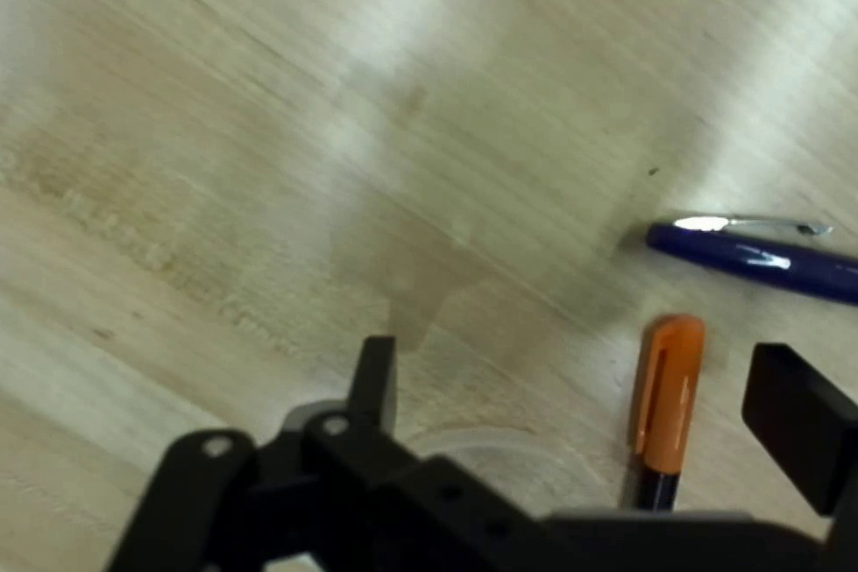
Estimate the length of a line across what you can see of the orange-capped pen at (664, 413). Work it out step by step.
True size ~ 1.6 cm
Edge pixels: (630, 408), (691, 417)
Apparent size = sqrt((691 - 630)**2 + (417 - 408)**2) = 62 px
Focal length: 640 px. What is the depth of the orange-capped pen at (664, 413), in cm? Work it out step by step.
Distance = focal length * true size / apparent size = 640 * 1.6 / 62 = 16.5 cm
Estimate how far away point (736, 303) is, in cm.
16.8
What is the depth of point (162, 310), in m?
0.17
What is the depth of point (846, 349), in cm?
17.2
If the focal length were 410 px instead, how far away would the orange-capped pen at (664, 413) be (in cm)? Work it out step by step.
Distance = focal length * true size / apparent size = 410 * 1.6 / 62 = 10.6 cm
